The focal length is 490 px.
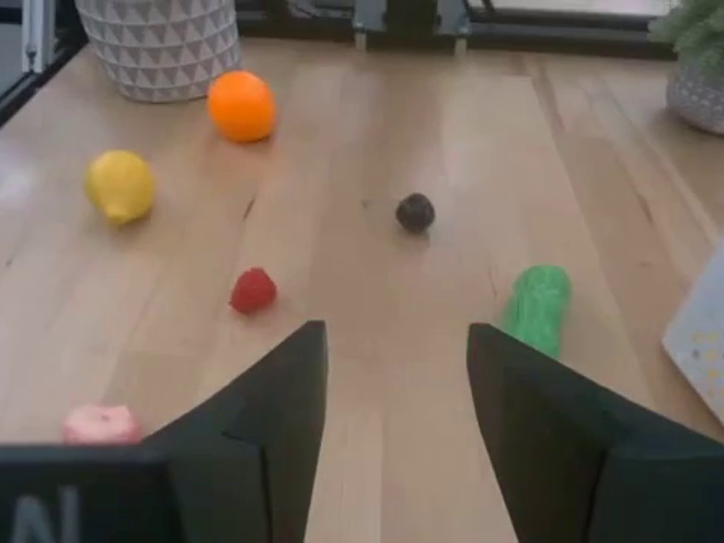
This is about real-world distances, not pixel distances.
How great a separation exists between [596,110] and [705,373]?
0.966ft

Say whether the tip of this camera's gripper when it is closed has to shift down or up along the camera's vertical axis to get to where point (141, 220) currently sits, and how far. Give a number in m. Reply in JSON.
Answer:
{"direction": "up", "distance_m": 0.053}

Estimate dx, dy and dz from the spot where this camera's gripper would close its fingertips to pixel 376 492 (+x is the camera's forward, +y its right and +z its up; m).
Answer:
(0.115, -0.003, -0.083)

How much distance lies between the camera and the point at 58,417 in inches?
9.47

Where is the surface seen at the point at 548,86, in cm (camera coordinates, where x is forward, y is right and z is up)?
(48.6, 18.6, 18.4)

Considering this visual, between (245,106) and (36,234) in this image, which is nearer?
(36,234)

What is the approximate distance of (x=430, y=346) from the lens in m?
0.277

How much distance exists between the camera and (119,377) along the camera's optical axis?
10.09 inches

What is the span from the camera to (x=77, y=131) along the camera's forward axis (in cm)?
40.6

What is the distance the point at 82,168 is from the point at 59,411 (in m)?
0.209

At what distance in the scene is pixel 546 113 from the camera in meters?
0.450

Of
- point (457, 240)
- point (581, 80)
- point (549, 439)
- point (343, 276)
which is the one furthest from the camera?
point (581, 80)

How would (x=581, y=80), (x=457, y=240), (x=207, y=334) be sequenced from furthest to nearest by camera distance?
(x=581, y=80)
(x=457, y=240)
(x=207, y=334)

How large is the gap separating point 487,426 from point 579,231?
0.924 feet

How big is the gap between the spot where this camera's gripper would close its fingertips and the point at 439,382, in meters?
0.162

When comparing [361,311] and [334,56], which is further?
[334,56]

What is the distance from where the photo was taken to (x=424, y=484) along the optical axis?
0.227 m

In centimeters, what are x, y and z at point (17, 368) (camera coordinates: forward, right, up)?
(25.7, -18.4, -5.2)

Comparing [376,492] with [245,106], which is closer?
[376,492]

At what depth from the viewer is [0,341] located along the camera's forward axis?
10.52 inches

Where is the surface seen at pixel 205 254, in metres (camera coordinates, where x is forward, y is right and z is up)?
(0.317, -0.102, 0.011)

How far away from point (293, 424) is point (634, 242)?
1.105 ft

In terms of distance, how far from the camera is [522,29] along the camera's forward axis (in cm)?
53.7

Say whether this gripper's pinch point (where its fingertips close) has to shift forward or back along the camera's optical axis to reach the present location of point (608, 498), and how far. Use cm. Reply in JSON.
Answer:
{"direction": "back", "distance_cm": 4.9}

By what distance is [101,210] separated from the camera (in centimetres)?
30.9

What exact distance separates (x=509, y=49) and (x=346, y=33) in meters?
0.180

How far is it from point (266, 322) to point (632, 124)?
377mm
